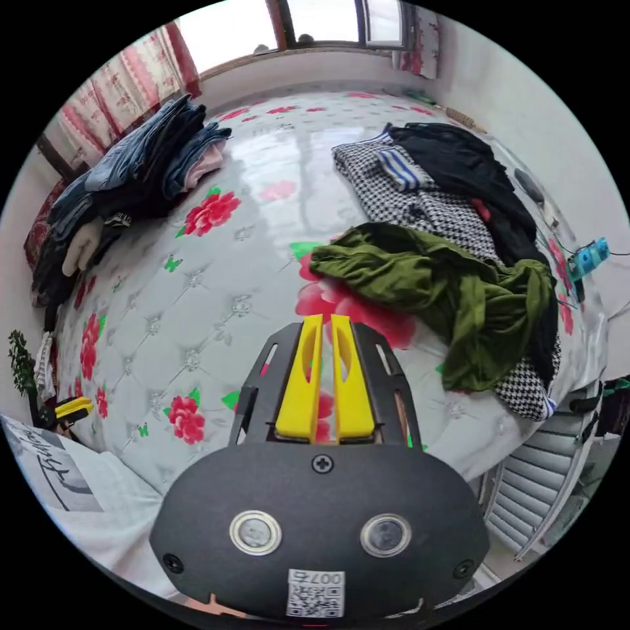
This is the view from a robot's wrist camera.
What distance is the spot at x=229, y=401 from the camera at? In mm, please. 194 mm
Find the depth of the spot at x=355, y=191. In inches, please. 10.3 in
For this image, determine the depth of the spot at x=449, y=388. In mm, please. 176 mm
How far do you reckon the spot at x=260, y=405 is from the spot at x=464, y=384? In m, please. 0.226 m
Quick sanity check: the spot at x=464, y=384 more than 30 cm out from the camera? no
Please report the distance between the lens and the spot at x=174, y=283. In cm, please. 24.3 cm
